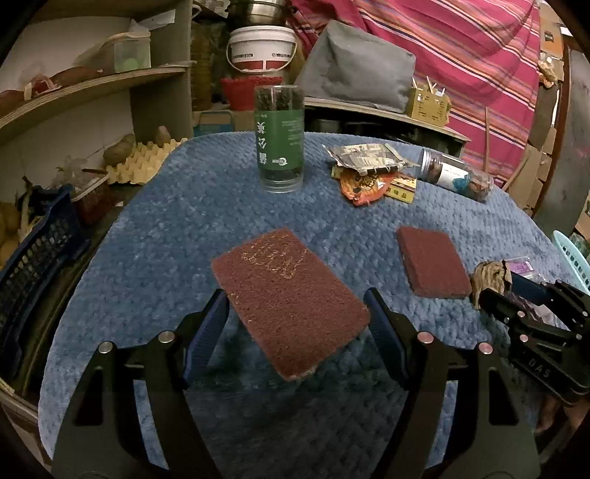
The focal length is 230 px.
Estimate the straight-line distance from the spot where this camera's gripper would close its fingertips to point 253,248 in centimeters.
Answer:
3.6

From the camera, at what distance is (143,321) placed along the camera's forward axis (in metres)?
0.126

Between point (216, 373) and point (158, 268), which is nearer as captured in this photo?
point (216, 373)

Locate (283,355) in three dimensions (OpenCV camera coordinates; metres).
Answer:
(-0.005, 0.051, 0.088)

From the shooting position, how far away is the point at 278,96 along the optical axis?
20.9cm

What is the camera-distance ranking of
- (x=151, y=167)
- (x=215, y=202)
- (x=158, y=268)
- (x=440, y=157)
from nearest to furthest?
(x=158, y=268), (x=215, y=202), (x=440, y=157), (x=151, y=167)

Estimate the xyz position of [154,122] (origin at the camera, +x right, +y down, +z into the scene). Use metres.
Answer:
(-0.497, -0.397, 0.623)

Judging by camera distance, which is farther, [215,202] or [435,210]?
[435,210]

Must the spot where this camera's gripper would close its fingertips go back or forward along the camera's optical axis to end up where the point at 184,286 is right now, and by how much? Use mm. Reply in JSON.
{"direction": "forward", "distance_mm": 25}

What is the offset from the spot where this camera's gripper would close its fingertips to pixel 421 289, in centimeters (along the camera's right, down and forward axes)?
(10.0, 0.8, 2.6)

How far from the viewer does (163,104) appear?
584 mm

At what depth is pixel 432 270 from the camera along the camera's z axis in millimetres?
170

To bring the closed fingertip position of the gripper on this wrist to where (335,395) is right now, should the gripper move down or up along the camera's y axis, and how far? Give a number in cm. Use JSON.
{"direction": "down", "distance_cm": 5.5}

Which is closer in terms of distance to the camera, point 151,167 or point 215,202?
point 215,202

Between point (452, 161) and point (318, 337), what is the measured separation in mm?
375

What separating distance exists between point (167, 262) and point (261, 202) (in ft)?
0.400

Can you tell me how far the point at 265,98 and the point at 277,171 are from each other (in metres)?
0.087

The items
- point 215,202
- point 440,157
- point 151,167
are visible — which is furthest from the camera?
point 151,167

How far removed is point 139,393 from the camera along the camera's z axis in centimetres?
8.6

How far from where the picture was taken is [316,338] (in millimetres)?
94

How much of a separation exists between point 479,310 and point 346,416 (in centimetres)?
14.7

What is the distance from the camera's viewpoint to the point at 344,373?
0.113 metres

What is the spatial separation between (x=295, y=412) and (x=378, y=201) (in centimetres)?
24.7

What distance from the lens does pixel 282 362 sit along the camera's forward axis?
85 mm

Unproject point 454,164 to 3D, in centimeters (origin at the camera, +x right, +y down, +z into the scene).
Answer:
(27.1, -11.9, 30.4)

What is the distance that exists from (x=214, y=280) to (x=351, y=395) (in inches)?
4.88

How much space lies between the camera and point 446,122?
81.4 centimetres
